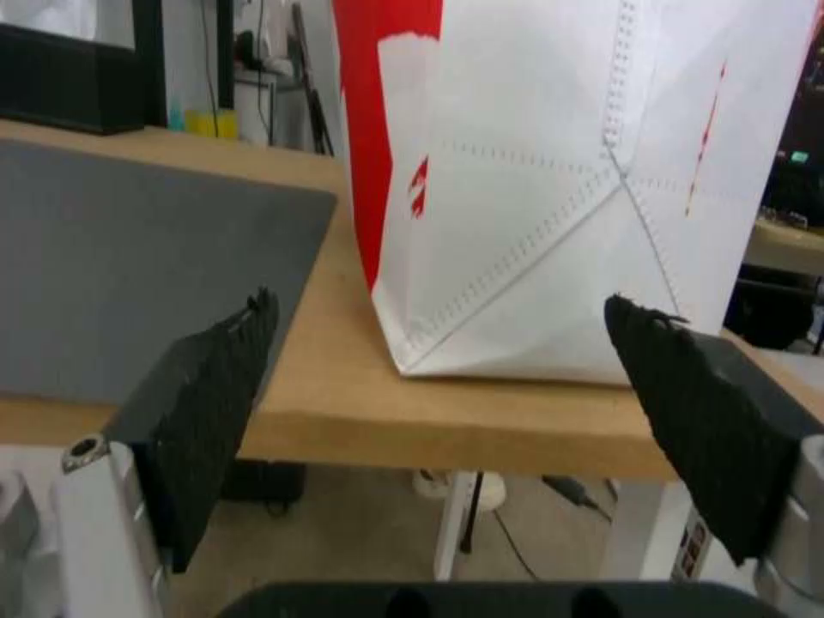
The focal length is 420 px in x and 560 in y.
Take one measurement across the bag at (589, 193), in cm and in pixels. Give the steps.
Physical span ≈ 22.9 cm
Edge pixels: (353, 193), (763, 193)
Apparent span = 763 - 353 = 410 px
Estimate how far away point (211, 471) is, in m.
0.09
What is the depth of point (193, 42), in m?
1.01
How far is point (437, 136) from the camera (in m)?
0.20
